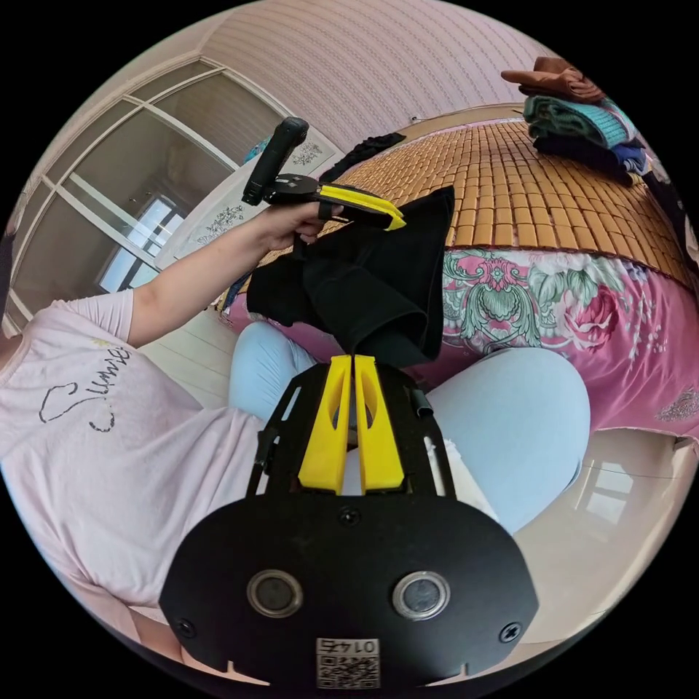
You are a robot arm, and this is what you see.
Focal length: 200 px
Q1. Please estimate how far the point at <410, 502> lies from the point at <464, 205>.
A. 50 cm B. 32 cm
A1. B

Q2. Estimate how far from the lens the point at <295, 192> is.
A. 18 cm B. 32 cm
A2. A

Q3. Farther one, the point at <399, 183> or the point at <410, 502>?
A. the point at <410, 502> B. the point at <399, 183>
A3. B

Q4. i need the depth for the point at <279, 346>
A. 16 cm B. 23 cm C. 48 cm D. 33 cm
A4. C

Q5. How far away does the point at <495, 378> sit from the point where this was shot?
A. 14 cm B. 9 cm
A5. A

